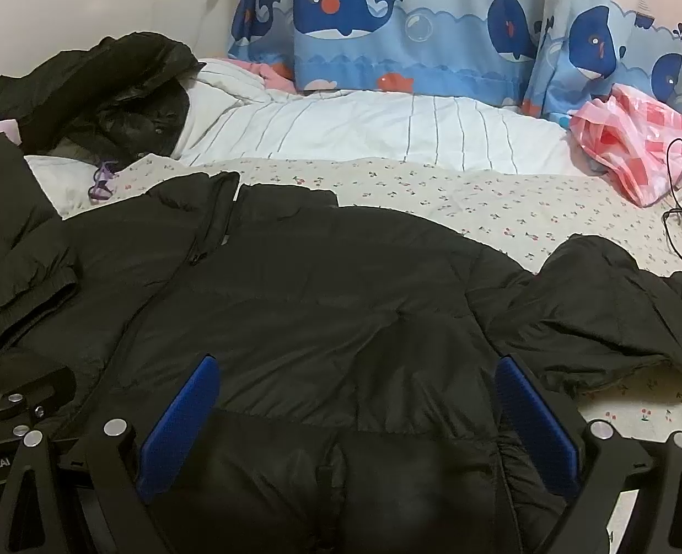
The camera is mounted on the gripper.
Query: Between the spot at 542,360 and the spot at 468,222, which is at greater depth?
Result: spot at 468,222
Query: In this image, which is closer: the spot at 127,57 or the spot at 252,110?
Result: spot at 127,57
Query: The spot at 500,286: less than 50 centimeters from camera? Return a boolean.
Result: True
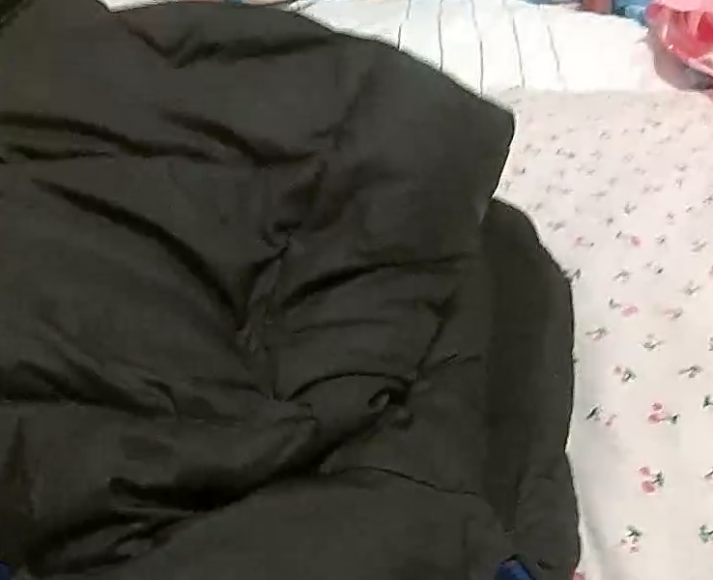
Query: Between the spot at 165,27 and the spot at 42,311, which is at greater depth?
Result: spot at 165,27
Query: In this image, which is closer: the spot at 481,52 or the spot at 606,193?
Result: spot at 606,193
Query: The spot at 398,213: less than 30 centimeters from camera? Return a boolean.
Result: True
